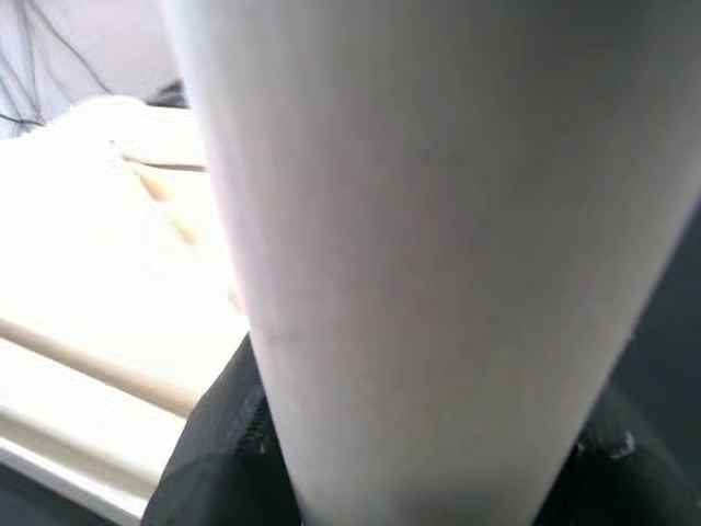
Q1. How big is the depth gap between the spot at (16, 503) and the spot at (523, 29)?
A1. 13.6 cm.

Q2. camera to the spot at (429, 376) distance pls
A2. 5.1 cm.

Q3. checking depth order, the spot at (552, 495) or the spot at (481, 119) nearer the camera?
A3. The spot at (481, 119).

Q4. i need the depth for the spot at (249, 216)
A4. 4.7 cm.

